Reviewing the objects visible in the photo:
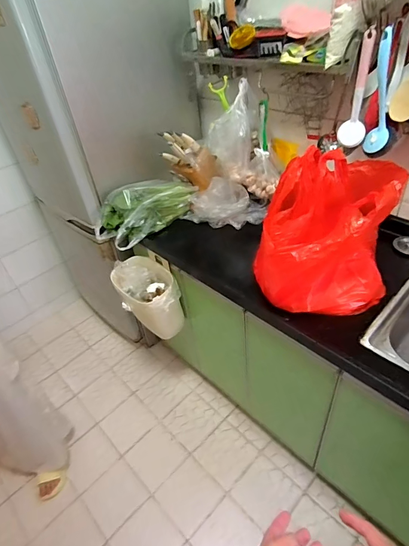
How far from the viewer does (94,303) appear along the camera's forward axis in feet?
6.659

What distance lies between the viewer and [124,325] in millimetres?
2036

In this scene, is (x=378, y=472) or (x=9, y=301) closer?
(x=378, y=472)

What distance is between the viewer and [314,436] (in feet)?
4.364

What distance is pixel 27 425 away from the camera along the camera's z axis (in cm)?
124.5

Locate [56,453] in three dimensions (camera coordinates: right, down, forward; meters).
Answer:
(-0.613, 0.747, 1.441)

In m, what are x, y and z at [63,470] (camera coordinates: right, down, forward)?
(-0.594, 0.834, 1.468)

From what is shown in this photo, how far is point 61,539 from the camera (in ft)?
4.311

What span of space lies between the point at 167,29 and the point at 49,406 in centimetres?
157.2

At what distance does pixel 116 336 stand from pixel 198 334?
760 millimetres

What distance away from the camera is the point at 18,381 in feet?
3.931

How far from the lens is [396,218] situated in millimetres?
1161

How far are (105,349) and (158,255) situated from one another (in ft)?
3.155

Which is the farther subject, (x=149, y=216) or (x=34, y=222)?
(x=34, y=222)

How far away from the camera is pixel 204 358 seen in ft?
5.052

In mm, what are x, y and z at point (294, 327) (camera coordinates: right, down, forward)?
(230, 140, 887)

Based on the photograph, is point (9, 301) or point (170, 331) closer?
point (170, 331)

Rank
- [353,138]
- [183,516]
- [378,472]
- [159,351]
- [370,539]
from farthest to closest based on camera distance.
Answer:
[159,351]
[183,516]
[378,472]
[353,138]
[370,539]

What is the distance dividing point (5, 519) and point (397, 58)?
2.031m

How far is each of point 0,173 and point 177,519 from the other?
1.681 meters

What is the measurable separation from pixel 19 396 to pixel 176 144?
101.3 centimetres

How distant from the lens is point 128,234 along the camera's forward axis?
1244 millimetres

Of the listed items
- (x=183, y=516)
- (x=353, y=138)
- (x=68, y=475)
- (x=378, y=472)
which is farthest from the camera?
(x=68, y=475)
